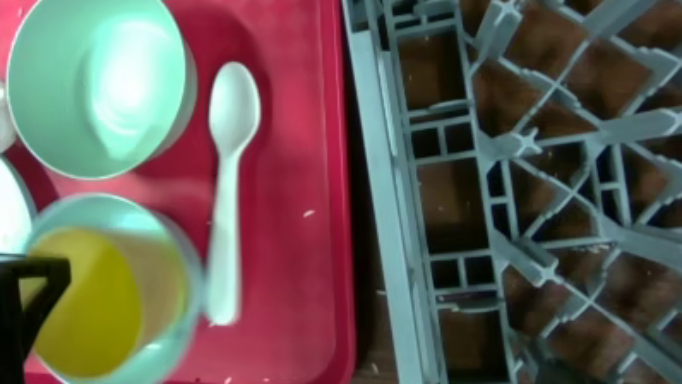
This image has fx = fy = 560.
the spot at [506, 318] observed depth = 30.3 cm.
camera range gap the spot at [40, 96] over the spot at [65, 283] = 5.7 cm.
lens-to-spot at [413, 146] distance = 31.1 cm.
